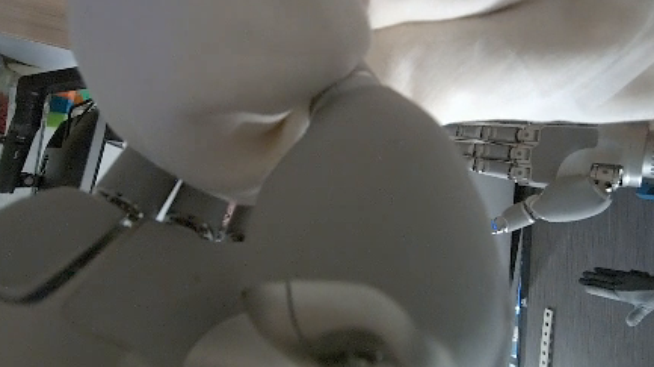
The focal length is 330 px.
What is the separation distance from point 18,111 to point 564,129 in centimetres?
92.5

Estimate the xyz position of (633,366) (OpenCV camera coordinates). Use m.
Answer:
(1.322, 0.729, 1.600)

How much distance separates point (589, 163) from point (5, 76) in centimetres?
127.1

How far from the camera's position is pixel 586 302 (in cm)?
175.3

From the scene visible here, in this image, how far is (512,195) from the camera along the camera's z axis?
6.748 ft

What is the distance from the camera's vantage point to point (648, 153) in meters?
0.328

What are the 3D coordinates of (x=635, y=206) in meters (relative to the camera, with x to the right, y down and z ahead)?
(1.368, 0.089, 1.612)

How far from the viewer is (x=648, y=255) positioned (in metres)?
1.572

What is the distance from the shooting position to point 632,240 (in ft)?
5.317

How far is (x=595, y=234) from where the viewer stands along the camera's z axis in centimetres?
173.4

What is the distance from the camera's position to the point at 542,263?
6.359 ft

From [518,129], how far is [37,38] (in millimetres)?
681

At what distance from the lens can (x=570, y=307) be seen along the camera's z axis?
1.815 meters

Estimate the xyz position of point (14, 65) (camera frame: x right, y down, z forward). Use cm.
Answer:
(-86.8, -30.1, 85.1)

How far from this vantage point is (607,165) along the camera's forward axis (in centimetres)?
34.6

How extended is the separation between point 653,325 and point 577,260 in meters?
0.337
